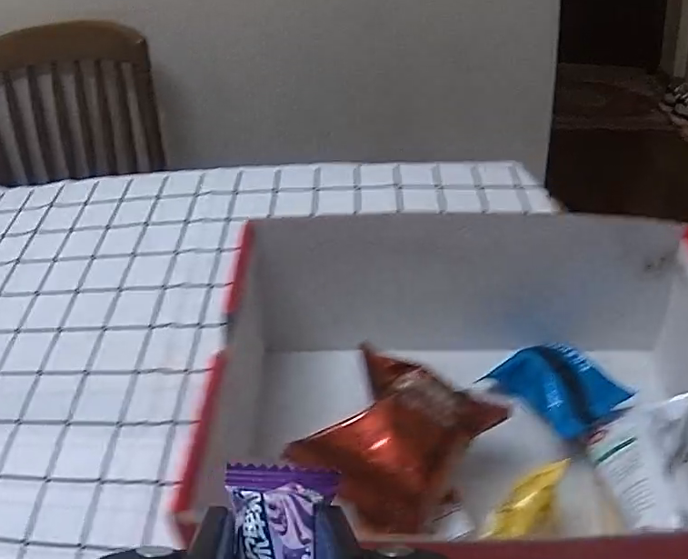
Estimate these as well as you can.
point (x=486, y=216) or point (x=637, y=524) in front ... Point (x=637, y=524)
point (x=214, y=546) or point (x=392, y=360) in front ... Point (x=214, y=546)
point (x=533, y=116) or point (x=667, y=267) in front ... Point (x=667, y=267)
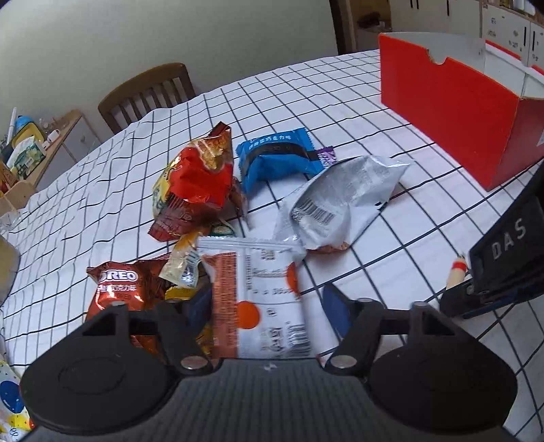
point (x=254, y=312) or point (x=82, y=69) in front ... Point (x=254, y=312)
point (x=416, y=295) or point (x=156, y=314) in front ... Point (x=156, y=314)
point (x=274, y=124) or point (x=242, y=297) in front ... Point (x=242, y=297)
